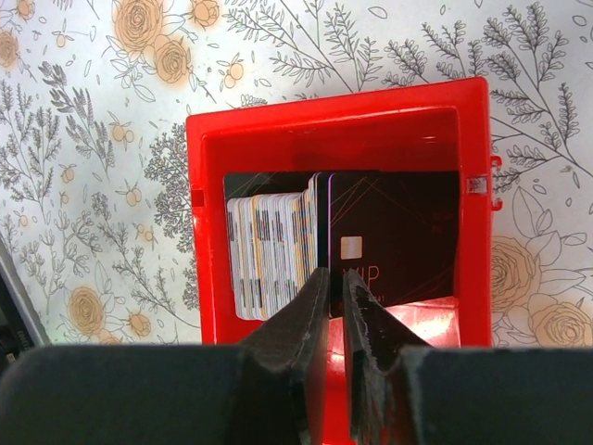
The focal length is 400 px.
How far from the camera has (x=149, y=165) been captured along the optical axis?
0.949ft

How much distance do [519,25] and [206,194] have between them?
16.5 centimetres

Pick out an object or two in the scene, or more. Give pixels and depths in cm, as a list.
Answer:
- red bin (340, 106): 14.3 cm
- credit cards (276, 241): 16.7 cm

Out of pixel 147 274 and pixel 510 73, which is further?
pixel 147 274

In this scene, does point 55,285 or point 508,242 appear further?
point 55,285

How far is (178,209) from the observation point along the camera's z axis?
0.281 meters

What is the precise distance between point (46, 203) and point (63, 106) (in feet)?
0.259

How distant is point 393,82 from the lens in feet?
0.686

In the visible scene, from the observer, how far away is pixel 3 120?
35.7cm

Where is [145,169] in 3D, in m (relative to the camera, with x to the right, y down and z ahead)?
(-0.104, -0.037, 0.291)

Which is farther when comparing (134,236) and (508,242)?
(134,236)

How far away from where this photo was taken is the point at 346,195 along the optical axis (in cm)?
14.6

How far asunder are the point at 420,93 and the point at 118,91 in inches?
9.45

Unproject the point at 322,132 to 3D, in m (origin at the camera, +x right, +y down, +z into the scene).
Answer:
(0.011, -0.035, 0.157)

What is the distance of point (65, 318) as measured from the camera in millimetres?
343

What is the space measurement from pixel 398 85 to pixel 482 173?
0.316 ft

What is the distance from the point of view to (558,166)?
177mm

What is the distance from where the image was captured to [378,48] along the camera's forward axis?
0.211 metres
